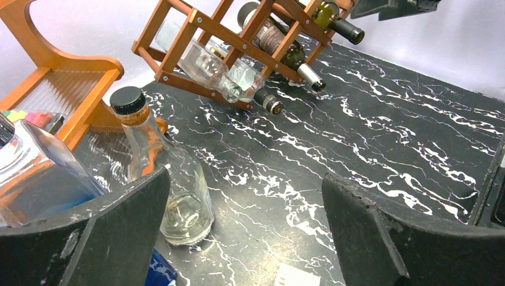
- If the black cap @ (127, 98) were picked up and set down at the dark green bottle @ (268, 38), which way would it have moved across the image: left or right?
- Right
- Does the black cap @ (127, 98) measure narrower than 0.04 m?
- Yes
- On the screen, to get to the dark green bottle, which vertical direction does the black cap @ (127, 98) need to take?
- Up
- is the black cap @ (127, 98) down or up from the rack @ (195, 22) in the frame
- Down
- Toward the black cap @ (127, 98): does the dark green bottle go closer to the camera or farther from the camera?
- Closer
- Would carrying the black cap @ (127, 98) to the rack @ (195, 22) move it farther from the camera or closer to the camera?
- Farther
